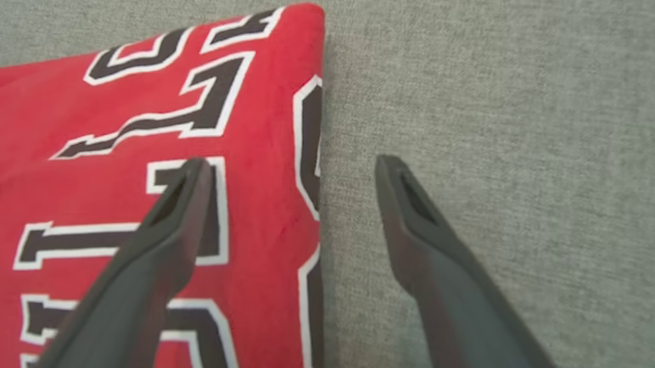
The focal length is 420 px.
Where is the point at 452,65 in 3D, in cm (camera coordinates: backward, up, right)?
(-13.4, 3.8, 3.9)

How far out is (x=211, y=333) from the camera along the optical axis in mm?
98

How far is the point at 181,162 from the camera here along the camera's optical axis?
0.106 m

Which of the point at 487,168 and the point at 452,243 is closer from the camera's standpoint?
the point at 452,243

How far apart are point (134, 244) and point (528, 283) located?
0.102m

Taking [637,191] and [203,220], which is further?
[637,191]

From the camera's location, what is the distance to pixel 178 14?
0.155m

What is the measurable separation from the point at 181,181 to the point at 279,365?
0.048m

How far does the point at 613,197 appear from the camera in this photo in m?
0.122

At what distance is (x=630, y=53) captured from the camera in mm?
127

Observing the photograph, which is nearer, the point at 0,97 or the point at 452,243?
the point at 452,243

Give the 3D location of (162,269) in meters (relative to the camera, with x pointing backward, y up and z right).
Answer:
(-0.075, -0.016, -0.030)

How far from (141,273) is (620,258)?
4.71 inches

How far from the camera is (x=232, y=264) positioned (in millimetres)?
101

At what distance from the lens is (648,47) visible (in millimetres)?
127

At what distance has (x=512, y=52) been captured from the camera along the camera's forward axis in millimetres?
132

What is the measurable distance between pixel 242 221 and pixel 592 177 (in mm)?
97

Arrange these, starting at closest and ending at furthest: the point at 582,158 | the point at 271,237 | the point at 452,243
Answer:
1. the point at 452,243
2. the point at 271,237
3. the point at 582,158

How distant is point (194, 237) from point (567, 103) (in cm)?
11.1

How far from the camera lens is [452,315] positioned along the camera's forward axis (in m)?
0.072

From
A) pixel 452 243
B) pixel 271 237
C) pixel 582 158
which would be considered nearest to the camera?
pixel 452 243

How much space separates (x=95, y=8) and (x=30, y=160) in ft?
0.261

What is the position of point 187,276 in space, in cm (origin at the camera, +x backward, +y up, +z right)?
(-8.5, -1.9, -2.9)
